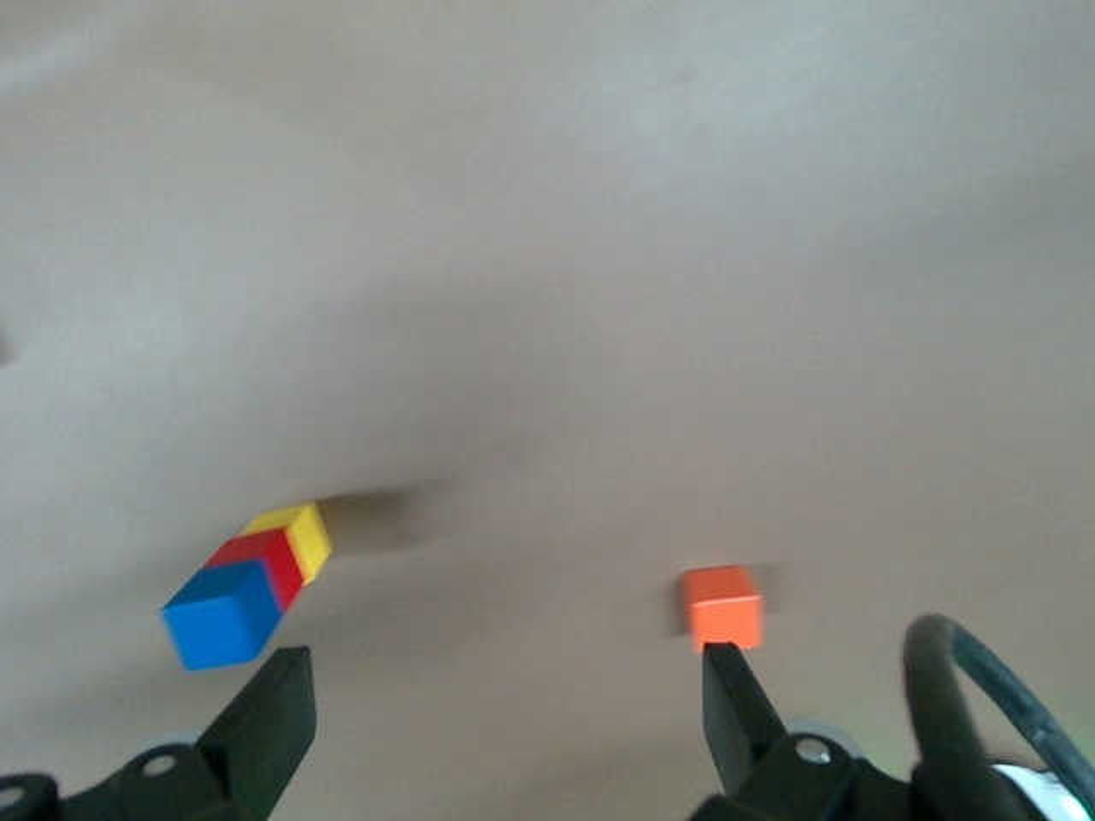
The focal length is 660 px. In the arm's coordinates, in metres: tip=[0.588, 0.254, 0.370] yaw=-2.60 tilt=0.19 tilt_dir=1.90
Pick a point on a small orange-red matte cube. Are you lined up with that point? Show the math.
Small orange-red matte cube: pixel (724, 602)
Where the gripper would land: (551, 349)
Offset right in the picture ≈ 0.137 m
Offset up in the picture ≈ -0.198 m
Picture right, in the arm's axes = (cos(yaw), sin(yaw)) = (cos(-2.60), sin(-2.60)) = (-0.857, -0.516)
Picture up, in the arm's axes = (-sin(yaw), cos(yaw)) = (0.516, -0.857)
Move = offset right × picture right + offset up × picture up = 0.137 × (-0.857, -0.516) + (-0.198) × (0.516, -0.857) = (-0.220, 0.099) m
New position = tip + move = (0.588, 0.254) + (-0.220, 0.099) = (0.368, 0.353) m
Distance to move = √((-0.220)² + 0.099²) = 0.241 m
Lined up (within 0.02 m)? 0.241 ≥ 0.02, so no
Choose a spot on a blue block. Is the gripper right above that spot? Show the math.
Blue block: pixel (223, 616)
Where the gripper would land: (551, 349)
Offset right in the picture ≈ -0.209 m
Offset up in the picture ≈ -0.144 m
Picture right, in the arm's axes = (cos(yaw), sin(yaw)) = (cos(-2.60), sin(-2.60)) = (-0.857, -0.516)
Picture up, in the arm's axes = (-sin(yaw), cos(yaw)) = (0.516, -0.857)
Move = offset right × picture right + offset up × picture up = -0.209 × (-0.857, -0.516) + (-0.144) × (0.516, -0.857) = (0.105, 0.231) m
New position = tip + move = (0.588, 0.254) + (0.105, 0.231) = (0.693, 0.485) m
Distance to move = √(0.105² + 0.231²) = 0.254 m
Lined up (within 0.02 m)? 0.254 ≥ 0.02, so no
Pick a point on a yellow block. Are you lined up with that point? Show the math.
Yellow block: pixel (310, 539)
Where the gripper would land: (551, 349)
Offset right in the picture ≈ -0.197 m
Offset up in the picture ≈ -0.150 m
Picture right, in the arm's axes = (cos(yaw), sin(yaw)) = (cos(-2.60), sin(-2.60)) = (-0.857, -0.516)
Picture up, in the arm's axes = (-sin(yaw), cos(yaw)) = (0.516, -0.857)
Move = offset right × picture right + offset up × picture up = -0.197 × (-0.857, -0.516) + (-0.150) × (0.516, -0.857) = (0.091, 0.230) m
New position = tip + move = (0.588, 0.254) + (0.091, 0.230) = (0.679, 0.484) m
Distance to move = √(0.091² + 0.230²) = 0.247 m
Lined up (within 0.02 m)? 0.247 ≥ 0.02, so no
